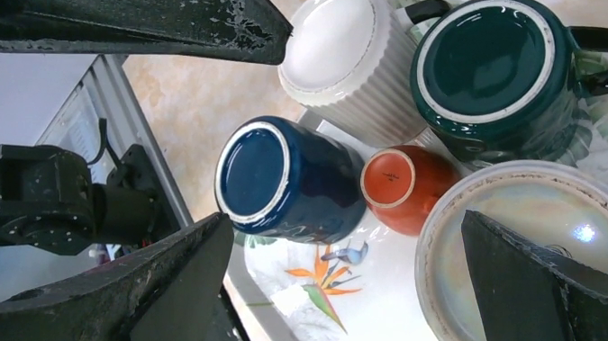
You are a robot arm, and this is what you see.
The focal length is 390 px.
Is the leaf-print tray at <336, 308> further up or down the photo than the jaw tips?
Down.

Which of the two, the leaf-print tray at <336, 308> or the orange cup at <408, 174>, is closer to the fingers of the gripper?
The orange cup.

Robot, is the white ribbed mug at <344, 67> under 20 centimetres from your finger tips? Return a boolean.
True

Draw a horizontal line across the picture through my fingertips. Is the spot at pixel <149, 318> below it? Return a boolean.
True.

